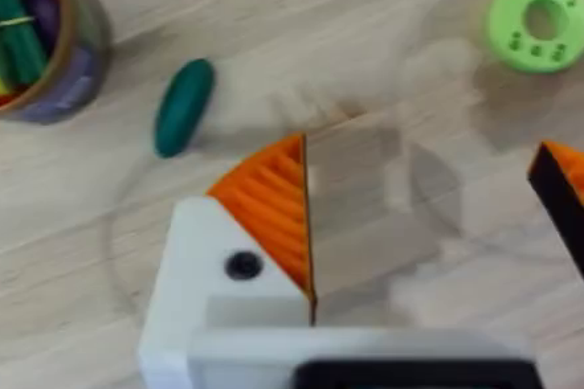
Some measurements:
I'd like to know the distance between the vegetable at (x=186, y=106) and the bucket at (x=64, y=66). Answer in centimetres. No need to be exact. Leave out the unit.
10
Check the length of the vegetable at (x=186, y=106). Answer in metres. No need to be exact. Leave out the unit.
0.09
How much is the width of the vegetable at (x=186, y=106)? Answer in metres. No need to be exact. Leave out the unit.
0.04
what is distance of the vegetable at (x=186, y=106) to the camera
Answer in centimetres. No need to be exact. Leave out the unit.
41
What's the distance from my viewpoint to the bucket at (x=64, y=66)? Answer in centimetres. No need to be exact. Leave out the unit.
36
